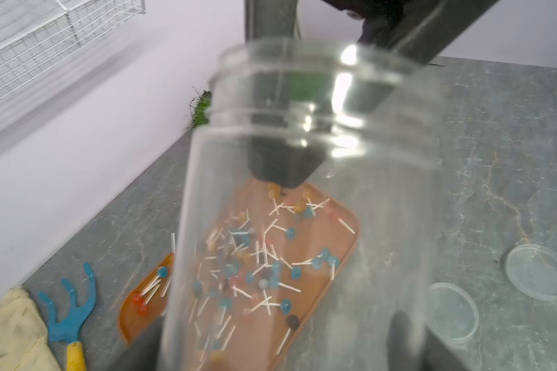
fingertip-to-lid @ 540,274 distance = 14.5 inches.
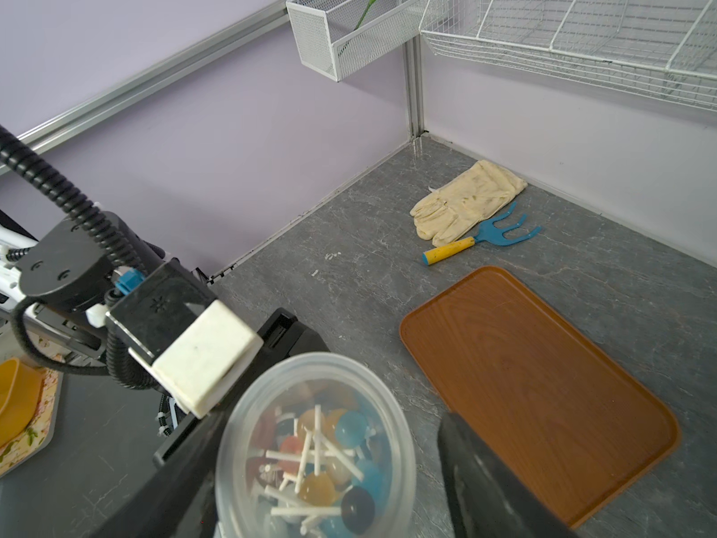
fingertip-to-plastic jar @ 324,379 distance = 0.6 inches.
